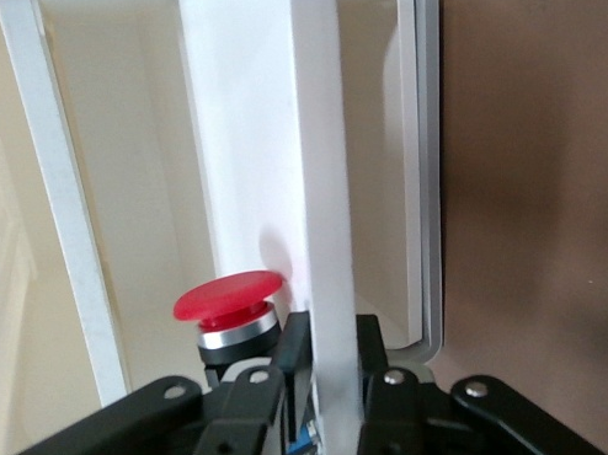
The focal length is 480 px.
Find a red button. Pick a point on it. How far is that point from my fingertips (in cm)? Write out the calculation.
Where the fingertips would meet: pixel (334, 358), depth ~ 16.4 cm
Red button: pixel (225, 303), depth ~ 15.8 cm
Forward = object depth - fingertip depth = 15.8 - 16.4 = -0.6 cm
Right of the fingertips ~ -3.6 cm
Down from the fingertips ~ -2.1 cm
Distance = sqrt(forward**2 + right**2 + down**2) = sqrt((-0.6)**2 + (-3.6)**2 + (-2.1)**2) = 4.2 cm
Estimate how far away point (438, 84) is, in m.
0.312
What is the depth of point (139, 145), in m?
0.249
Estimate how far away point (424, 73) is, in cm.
30.4
